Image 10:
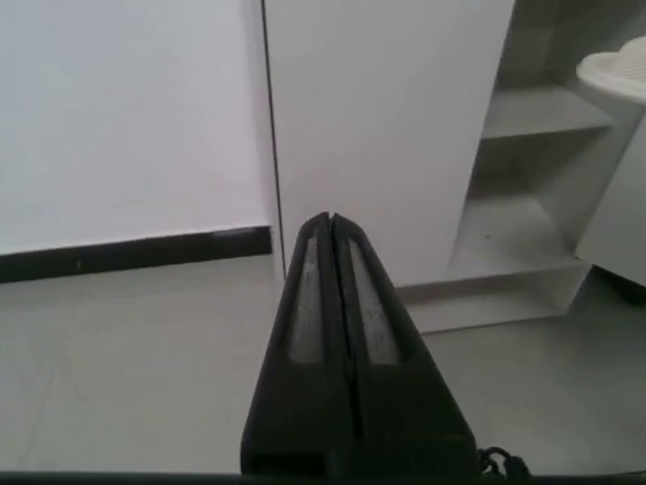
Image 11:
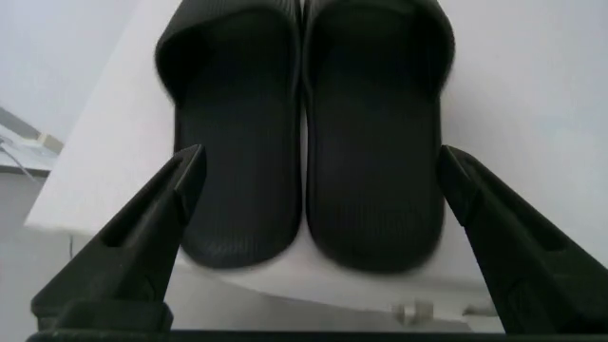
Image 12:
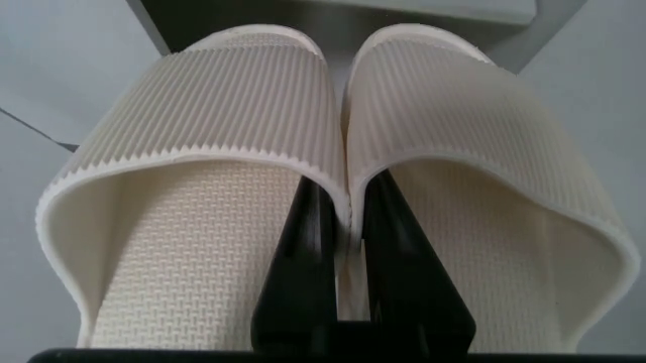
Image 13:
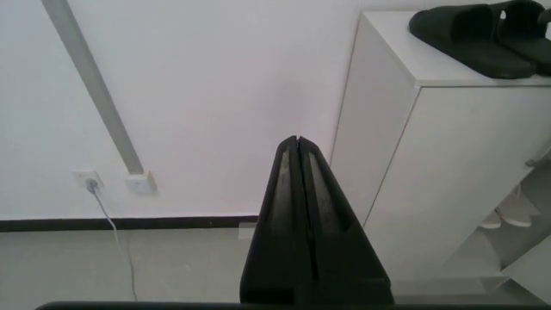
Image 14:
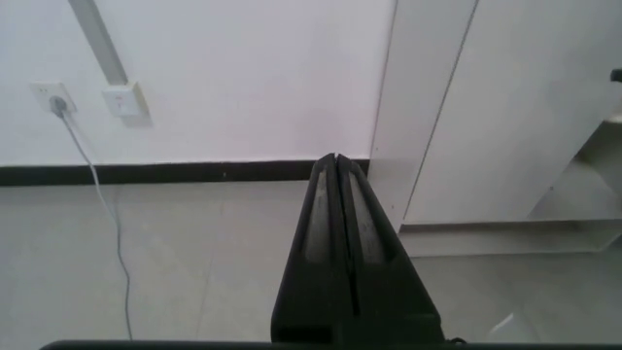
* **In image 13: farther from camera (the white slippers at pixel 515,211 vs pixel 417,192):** white slippers at pixel 515,211
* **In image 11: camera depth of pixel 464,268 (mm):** 181
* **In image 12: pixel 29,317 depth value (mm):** 499
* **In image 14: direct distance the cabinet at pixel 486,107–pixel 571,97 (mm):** 114
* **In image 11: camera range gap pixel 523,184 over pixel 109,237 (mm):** 129
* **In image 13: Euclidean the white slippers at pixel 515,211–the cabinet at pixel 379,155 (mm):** 492
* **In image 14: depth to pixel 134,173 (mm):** 748
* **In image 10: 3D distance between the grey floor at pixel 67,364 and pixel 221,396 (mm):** 255
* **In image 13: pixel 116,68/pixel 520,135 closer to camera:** pixel 520,135
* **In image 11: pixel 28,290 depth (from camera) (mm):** 920
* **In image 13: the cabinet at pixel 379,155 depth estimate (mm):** 448
